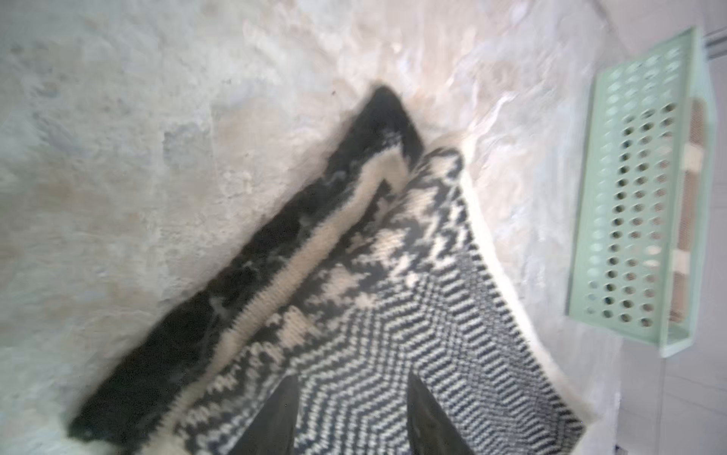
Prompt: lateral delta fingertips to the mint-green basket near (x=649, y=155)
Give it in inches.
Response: 13.0 inches to the right

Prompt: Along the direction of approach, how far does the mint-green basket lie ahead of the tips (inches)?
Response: About 9.0 inches

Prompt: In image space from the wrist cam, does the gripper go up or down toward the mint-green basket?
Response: Up

